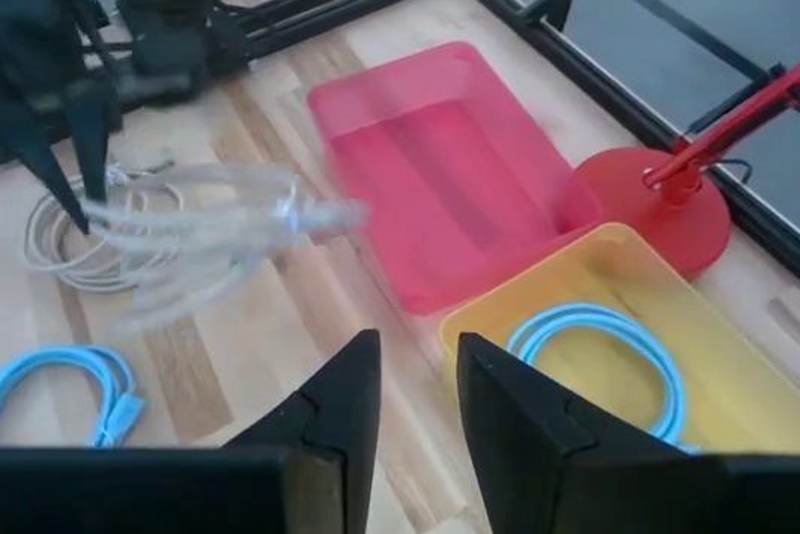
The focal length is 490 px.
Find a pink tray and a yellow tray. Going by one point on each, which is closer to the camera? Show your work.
Pink tray: pixel (451, 164), depth ≈ 51.8 cm
Yellow tray: pixel (752, 414), depth ≈ 37.1 cm
Depths: 37.1 < 51.8
Closer to the camera: yellow tray
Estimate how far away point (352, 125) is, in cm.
53.1
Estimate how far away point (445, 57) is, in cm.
52.1
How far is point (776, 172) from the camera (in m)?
1.59
